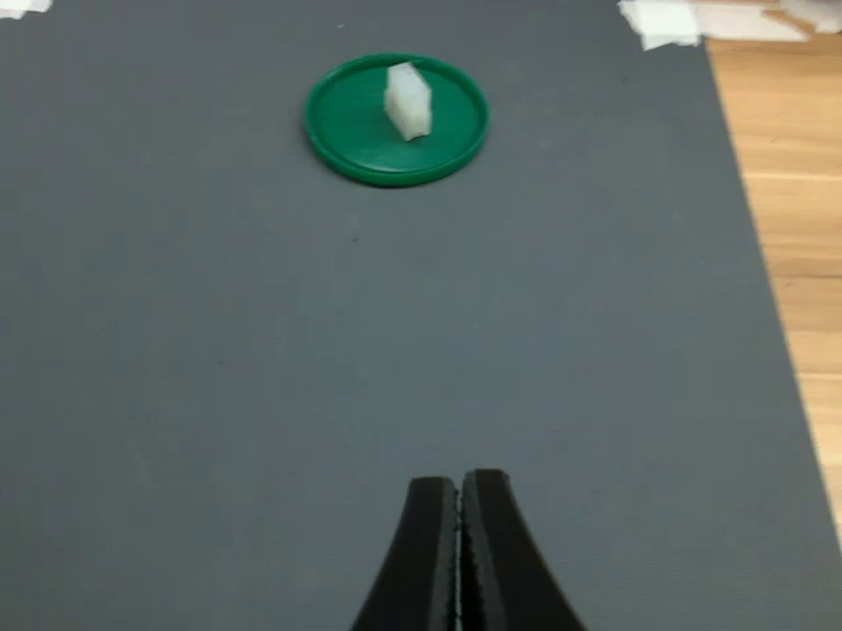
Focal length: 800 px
Q1. Set the gripper width for the green lid at (x=351, y=134): how wide is it? I need it in m. Format: JSON
A1. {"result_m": 0.085}

Q2. Depth to the white terminal at (x=408, y=99), please. I need it in m. Format: JSON
A2. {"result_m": 0.365}

Q3. How far is the green lid at (x=351, y=134) to the white terminal at (x=408, y=99)? I need it in m. Format: JSON
A3. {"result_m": 0.033}

